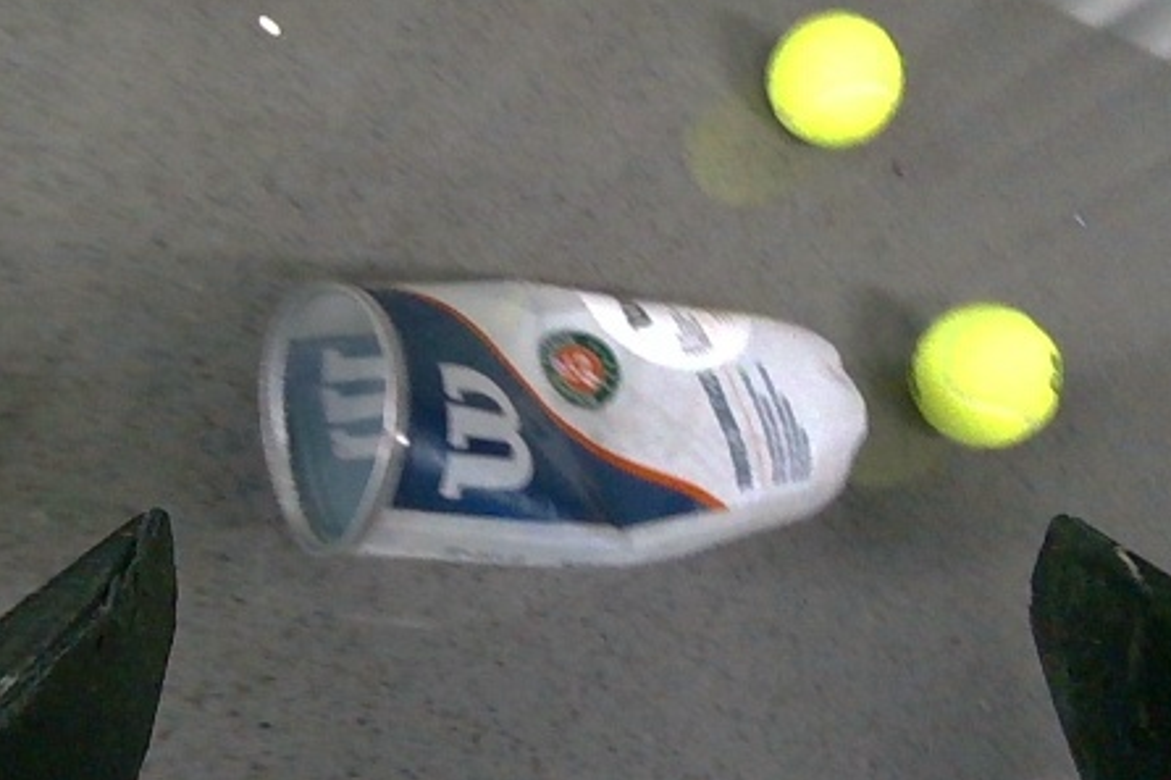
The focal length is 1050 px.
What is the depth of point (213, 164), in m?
0.348
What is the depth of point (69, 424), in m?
0.286
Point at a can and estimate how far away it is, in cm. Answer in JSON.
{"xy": [494, 421], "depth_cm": 27.9}
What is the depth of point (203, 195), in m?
0.340
